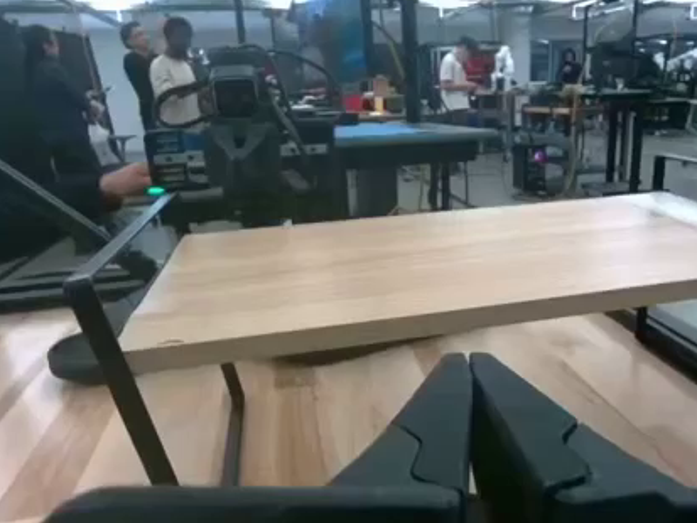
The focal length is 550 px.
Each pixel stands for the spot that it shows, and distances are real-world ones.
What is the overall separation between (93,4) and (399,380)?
10.671 feet

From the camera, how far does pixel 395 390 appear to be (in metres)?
0.46

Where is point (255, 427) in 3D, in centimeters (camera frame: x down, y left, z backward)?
(12.7, 7.0, -42.7)

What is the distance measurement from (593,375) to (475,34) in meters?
3.79

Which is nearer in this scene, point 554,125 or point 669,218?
point 669,218

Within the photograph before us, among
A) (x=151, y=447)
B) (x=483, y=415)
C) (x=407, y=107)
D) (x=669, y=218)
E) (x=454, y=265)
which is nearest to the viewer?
(x=483, y=415)

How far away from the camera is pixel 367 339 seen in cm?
24.6

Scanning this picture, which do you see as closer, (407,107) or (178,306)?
(178,306)

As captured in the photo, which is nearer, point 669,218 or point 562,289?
point 562,289

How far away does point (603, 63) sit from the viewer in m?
3.85

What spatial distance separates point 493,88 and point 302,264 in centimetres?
381.9

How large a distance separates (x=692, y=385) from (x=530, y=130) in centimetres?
421.1

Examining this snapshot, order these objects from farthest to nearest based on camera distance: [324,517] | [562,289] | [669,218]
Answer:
[669,218] → [562,289] → [324,517]

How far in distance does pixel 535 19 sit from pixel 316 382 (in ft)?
13.13

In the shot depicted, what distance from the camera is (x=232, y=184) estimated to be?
0.55 meters

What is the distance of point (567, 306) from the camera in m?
0.25

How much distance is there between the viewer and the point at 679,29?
3.84 metres

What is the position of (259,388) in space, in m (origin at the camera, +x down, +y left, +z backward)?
(0.110, 0.076, -0.484)

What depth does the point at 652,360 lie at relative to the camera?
0.47 meters

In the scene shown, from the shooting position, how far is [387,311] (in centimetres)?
25.3

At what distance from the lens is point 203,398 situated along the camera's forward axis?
47.6 cm

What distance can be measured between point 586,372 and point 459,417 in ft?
1.45

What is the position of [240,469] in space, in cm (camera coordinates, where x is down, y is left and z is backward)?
(14.2, 7.3, -38.1)
